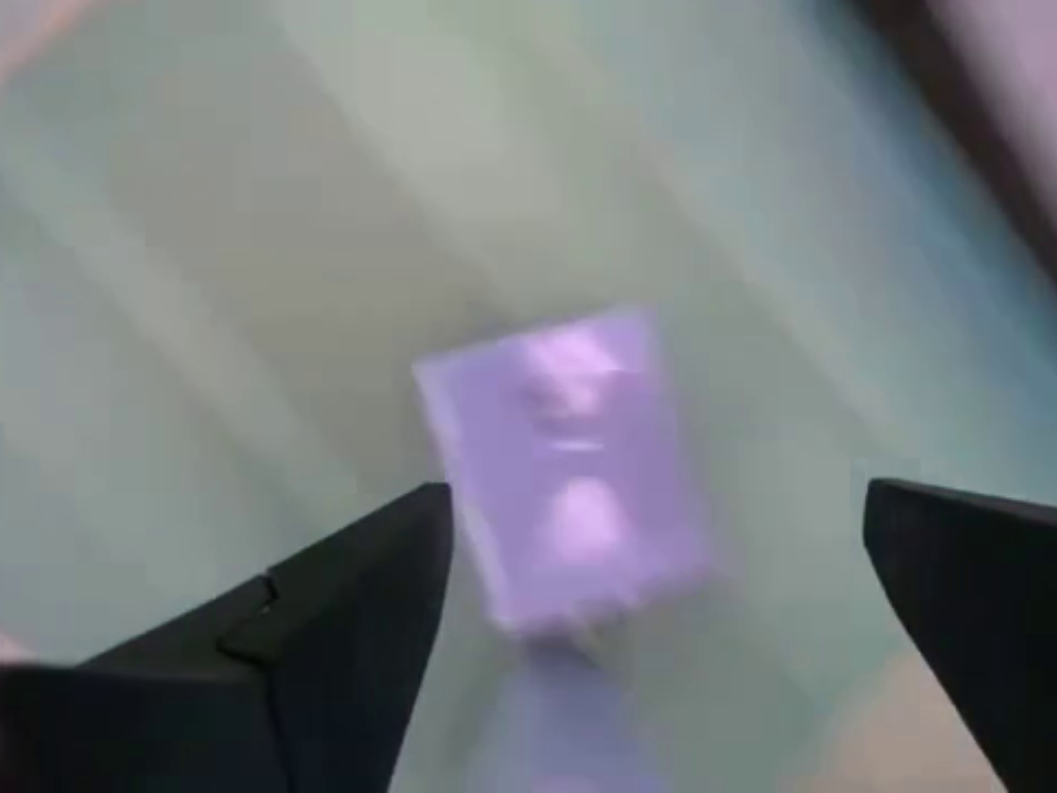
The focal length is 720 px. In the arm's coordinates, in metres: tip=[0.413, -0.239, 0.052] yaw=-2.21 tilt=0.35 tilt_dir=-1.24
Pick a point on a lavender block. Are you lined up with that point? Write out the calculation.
Lavender block: pixel (564, 468)
Where the gripper would land: (620, 475)
Error right in the image ≈ -0.011 m
Error up in the image ≈ 0.002 m
Image right, in the arm's axes = (cos(yaw), sin(yaw)) = (cos(-2.21), sin(-2.21)) = (-0.597, -0.803)
Image up, in the arm's axes = (-sin(yaw), cos(yaw)) = (0.803, -0.597)
Move = error right × image right + error up × image up = -0.011 × (-0.597, -0.803) + 0.002 × (0.803, -0.597) = (0.008, 0.008) m
Goal = tip + move = (0.413, -0.239) + (0.008, 0.008) = (0.421, -0.231) m
Length of the move = √(0.008² + 0.008²) = 0.011 m
Lined up (within 0.02 m)? 0.011 < 0.02, so yes
